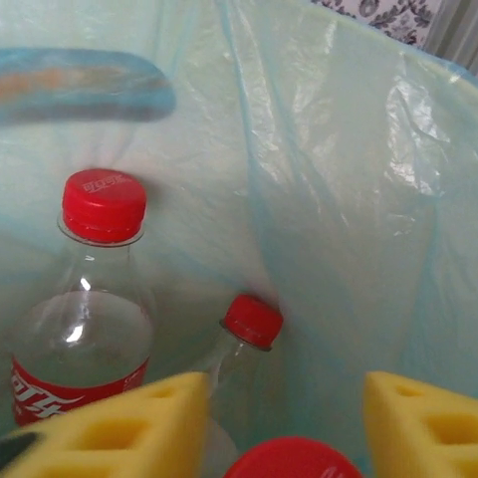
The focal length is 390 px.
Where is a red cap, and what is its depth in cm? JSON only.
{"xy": [104, 199], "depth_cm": 14.1}
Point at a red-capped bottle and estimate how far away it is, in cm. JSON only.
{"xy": [81, 344], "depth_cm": 16.1}
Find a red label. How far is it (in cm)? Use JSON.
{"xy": [39, 400], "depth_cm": 15.8}
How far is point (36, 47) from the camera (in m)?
0.118
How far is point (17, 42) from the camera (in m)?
0.116
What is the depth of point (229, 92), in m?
0.127
